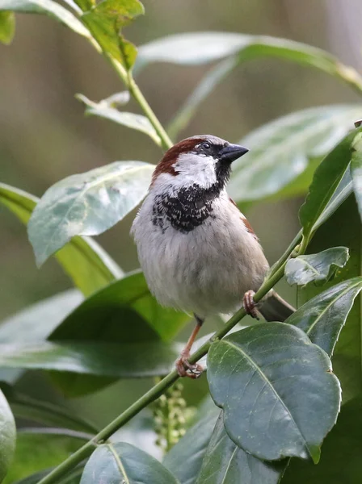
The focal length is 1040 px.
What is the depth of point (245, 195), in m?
0.51
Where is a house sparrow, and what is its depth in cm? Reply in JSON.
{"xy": [201, 239], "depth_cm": 47.3}
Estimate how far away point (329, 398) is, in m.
0.32
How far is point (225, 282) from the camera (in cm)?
48.3
